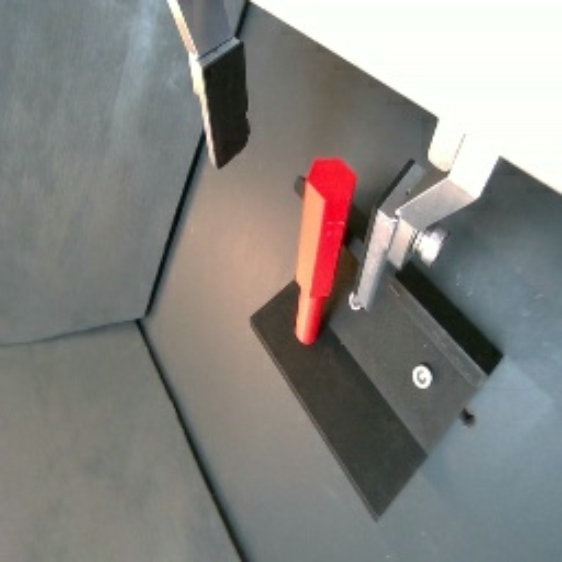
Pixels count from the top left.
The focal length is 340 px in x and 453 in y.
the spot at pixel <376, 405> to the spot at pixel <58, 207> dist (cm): 34
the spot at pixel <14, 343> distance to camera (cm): 41
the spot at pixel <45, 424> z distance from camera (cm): 36
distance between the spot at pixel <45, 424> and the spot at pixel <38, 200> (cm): 18
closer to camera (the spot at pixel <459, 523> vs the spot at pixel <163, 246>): spot at pixel <459, 523>
